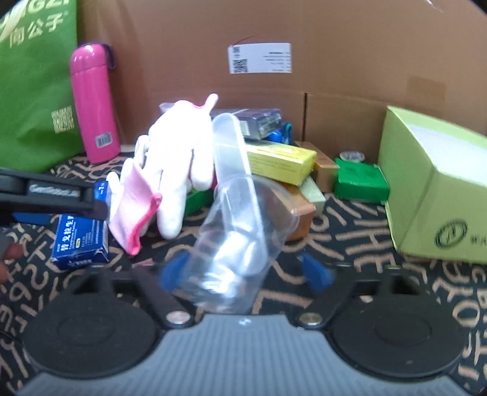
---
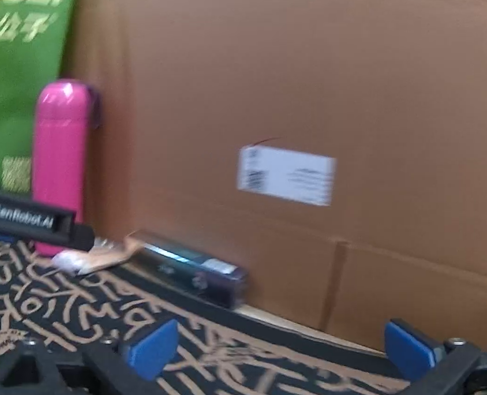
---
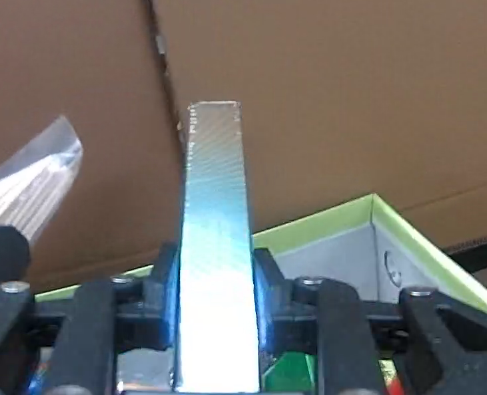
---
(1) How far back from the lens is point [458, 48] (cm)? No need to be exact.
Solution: About 31 cm.
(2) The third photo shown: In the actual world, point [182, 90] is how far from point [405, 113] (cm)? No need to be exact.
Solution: About 15 cm.
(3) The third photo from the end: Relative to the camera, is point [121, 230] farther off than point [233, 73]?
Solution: No.
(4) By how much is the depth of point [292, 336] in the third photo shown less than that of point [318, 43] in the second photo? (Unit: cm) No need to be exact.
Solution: 18 cm.
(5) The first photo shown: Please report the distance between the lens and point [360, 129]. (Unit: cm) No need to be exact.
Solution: About 27 cm.
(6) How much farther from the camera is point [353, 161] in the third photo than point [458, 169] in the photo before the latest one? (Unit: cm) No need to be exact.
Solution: 9 cm.
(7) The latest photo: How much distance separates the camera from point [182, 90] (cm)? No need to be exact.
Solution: About 29 cm.
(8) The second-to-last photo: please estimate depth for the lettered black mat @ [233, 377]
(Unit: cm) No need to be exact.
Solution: About 25 cm.
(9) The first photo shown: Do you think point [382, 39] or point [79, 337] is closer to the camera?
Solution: Point [79, 337].
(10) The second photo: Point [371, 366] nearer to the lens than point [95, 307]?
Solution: Yes.
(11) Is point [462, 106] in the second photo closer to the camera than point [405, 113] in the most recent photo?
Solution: Yes.
